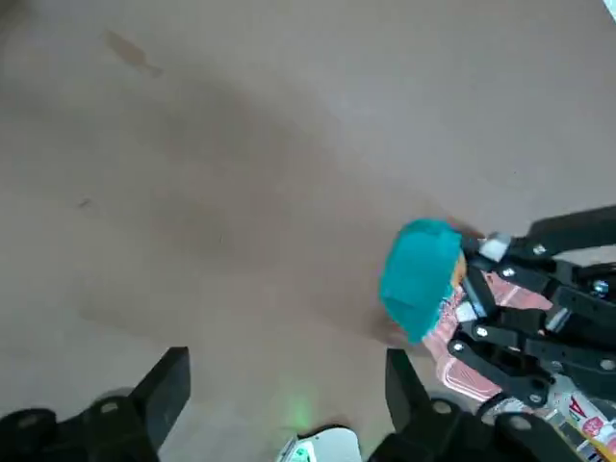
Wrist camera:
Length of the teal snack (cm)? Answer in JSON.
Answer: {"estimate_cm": 7.2}
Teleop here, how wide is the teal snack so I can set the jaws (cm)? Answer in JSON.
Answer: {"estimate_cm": 4.7}
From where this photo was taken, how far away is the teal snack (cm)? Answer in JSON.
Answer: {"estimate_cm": 23.3}
